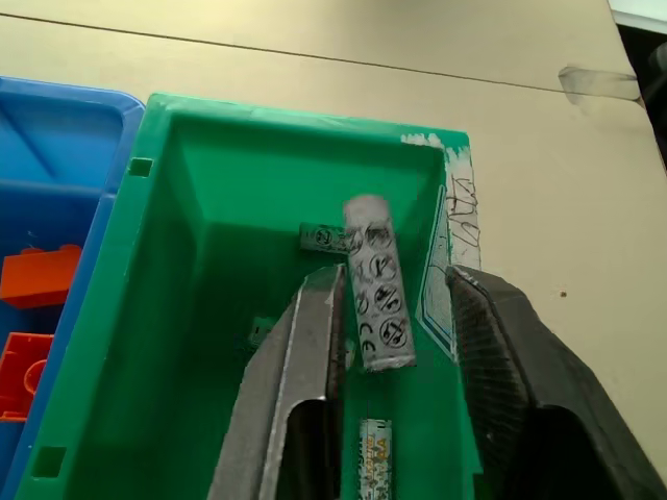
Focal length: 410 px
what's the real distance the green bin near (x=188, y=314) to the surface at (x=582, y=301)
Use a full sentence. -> A string stretched from the green bin near (x=188, y=314) to the surface at (x=582, y=301) would measure 20.4 cm.
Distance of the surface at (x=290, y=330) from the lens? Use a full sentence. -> From the viewpoint of this photo, the surface at (x=290, y=330) is 7.0 cm away.
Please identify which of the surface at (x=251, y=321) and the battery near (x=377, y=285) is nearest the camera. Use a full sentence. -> From the camera's viewpoint, the closer of the surface at (x=251, y=321) and the battery near (x=377, y=285) is the battery near (x=377, y=285).
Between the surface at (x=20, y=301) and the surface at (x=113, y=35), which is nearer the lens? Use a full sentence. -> Between the surface at (x=113, y=35) and the surface at (x=20, y=301), the one that comes first in depth is the surface at (x=20, y=301).
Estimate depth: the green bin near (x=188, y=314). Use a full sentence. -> Relative to the camera, the green bin near (x=188, y=314) sits at a depth of 18.6 cm.
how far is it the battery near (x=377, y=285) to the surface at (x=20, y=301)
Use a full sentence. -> The actual distance between the battery near (x=377, y=285) and the surface at (x=20, y=301) is close to 14.4 cm.
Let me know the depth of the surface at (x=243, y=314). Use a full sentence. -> From the lens, the surface at (x=243, y=314) is about 19.2 cm away.
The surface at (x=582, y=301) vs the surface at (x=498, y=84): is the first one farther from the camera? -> No
